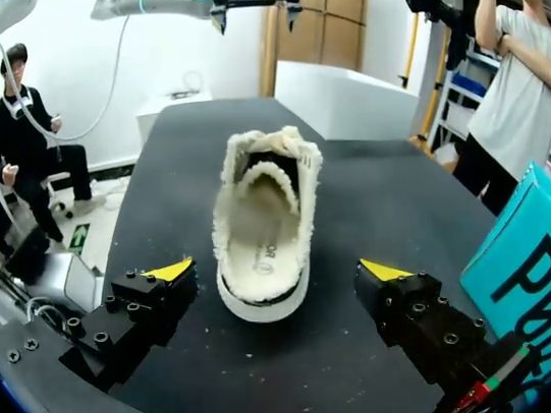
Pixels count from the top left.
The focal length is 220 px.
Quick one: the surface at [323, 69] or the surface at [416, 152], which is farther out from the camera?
The surface at [323, 69]

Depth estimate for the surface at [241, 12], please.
1002 mm

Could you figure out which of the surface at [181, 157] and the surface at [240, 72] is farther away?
The surface at [240, 72]

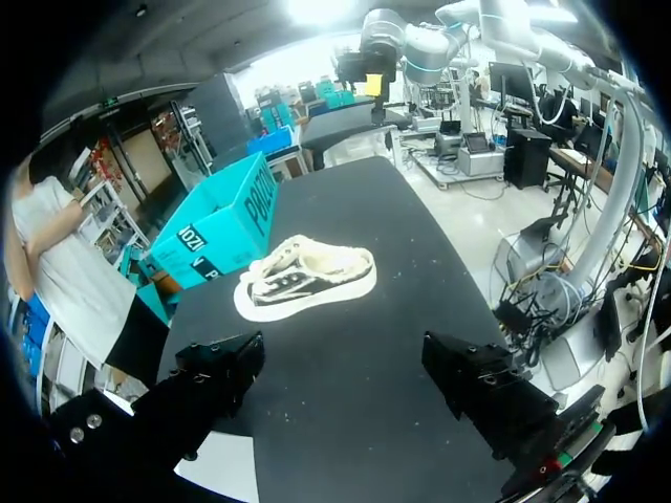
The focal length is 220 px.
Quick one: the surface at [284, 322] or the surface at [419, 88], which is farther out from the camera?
The surface at [419, 88]

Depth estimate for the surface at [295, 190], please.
704 mm

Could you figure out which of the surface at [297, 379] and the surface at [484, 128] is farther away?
The surface at [484, 128]

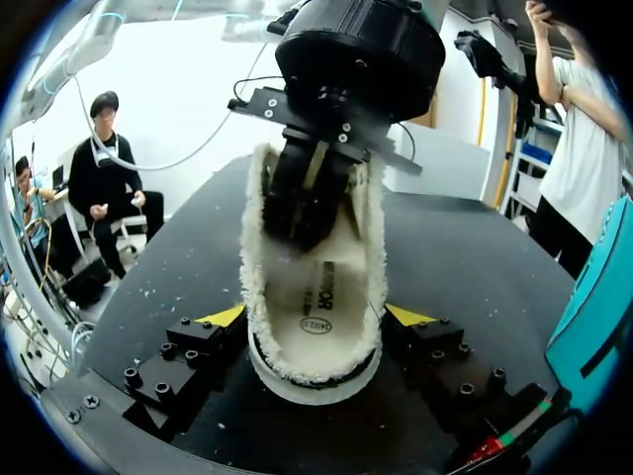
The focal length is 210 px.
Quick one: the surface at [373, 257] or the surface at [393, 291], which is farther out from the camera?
The surface at [393, 291]

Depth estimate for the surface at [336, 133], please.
112 mm

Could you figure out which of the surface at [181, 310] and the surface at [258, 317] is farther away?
The surface at [181, 310]

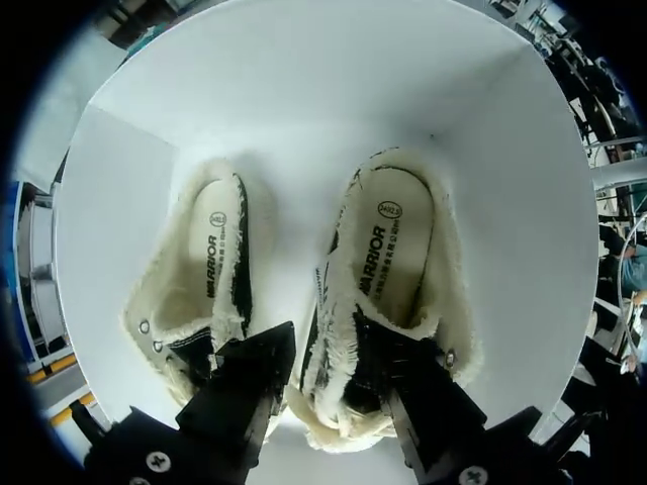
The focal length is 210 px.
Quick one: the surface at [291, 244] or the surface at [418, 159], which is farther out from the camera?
The surface at [291, 244]

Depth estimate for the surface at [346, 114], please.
156 mm

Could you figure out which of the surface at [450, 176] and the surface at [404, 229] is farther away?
The surface at [450, 176]

